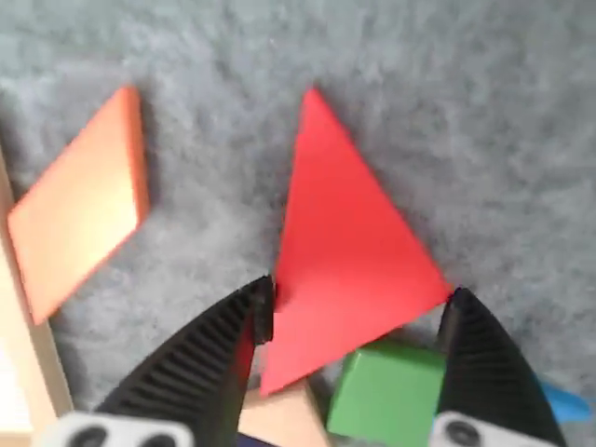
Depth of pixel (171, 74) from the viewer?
0.105 m
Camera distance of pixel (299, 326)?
0.129 m
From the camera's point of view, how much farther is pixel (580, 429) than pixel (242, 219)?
0.023 m
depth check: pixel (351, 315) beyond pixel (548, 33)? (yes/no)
yes
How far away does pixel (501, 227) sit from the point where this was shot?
0.118 m
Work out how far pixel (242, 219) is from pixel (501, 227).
0.073 m
